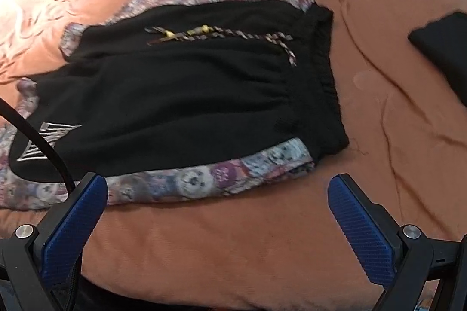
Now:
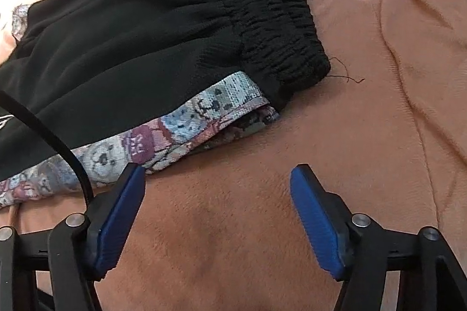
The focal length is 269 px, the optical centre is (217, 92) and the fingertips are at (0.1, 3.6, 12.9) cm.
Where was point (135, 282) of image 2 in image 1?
[206, 268]
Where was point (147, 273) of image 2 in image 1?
[217, 262]
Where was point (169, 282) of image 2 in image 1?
[235, 268]
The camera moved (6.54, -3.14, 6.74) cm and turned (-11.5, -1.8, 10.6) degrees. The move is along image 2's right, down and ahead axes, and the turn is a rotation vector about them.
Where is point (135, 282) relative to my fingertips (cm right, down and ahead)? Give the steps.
Match in image 1: (206, 268)
Lens distortion: too large to triangulate
Depth ≈ 13.8 cm
Right of the camera ≈ -5.4 cm
Down from the camera ≈ 12.5 cm
Offset = (right, down, depth) - fingertips = (-5.4, 12.5, 13.8) - (0.1, 3.6, 12.9) = (-5.5, 8.9, 0.9) cm
Would closing now pinch that exact spot? no
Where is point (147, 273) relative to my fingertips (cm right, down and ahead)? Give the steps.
Match in image 1: (217, 262)
Lens distortion: too large to triangulate
Depth ≈ 13.9 cm
Right of the camera ≈ -4.5 cm
Down from the camera ≈ 11.6 cm
Offset = (right, down, depth) - fingertips = (-4.5, 11.6, 13.9) - (0.1, 3.6, 12.9) = (-4.6, 8.0, 1.0) cm
Would closing now pinch that exact spot? no
